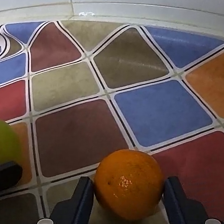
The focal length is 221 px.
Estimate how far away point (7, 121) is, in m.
0.192
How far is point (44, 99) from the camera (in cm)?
21.1
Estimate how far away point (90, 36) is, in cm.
24.2
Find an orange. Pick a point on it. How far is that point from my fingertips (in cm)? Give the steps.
Where the fingertips would meet: pixel (130, 184), depth ≈ 12.9 cm
Orange: pixel (130, 183), depth ≈ 10.6 cm
Forward = object depth - fingertip depth = 10.6 - 12.9 = -2.3 cm
Right of the fingertips ≈ 0.0 cm
Down from the fingertips ≈ -0.7 cm
Distance = sqrt(forward^2 + right^2 + down^2) = sqrt((-2.3)^2 + 0.0^2 + (-0.7)^2) = 2.4 cm
